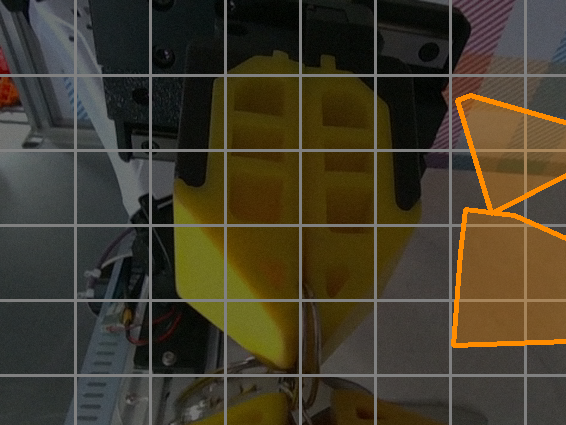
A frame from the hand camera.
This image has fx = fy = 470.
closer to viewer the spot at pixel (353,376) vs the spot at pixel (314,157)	spot at pixel (314,157)
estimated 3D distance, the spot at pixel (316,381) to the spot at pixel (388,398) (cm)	41.3
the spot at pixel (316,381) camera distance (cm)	8.3
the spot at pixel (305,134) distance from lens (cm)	9.8
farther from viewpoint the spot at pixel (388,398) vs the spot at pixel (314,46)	spot at pixel (388,398)
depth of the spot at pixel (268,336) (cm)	8.5
